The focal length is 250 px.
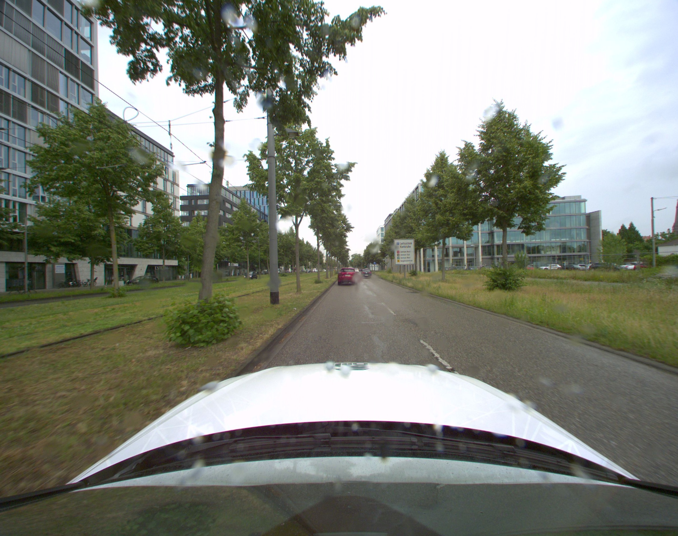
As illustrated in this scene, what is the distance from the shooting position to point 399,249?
29.9 meters

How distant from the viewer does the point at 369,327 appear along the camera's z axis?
256 inches

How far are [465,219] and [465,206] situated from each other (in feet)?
2.58

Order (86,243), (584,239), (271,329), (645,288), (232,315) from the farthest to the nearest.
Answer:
(584,239) → (86,243) → (645,288) → (271,329) → (232,315)

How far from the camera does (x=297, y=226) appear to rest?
580 inches

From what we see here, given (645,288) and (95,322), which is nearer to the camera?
(95,322)

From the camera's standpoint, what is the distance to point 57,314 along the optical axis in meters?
9.49

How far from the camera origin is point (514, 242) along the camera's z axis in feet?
223

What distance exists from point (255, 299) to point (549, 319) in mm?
11779

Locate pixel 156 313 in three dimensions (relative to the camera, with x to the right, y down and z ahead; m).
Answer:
(-6.48, 1.59, 8.77)

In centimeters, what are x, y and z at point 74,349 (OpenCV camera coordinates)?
(-528, 160, 497)

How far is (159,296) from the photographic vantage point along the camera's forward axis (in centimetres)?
1541

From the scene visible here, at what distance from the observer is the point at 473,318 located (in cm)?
740

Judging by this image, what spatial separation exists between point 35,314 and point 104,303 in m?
2.78

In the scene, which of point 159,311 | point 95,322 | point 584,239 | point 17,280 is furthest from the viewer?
point 584,239

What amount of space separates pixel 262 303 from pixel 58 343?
18.3ft

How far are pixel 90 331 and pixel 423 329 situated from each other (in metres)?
8.15

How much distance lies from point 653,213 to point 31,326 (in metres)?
50.4

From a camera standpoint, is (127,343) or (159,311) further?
(159,311)

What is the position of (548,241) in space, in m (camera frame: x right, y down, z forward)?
(54.33, -6.51, 67.18)

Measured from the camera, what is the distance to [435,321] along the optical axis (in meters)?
7.06

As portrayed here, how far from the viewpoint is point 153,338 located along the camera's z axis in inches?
228
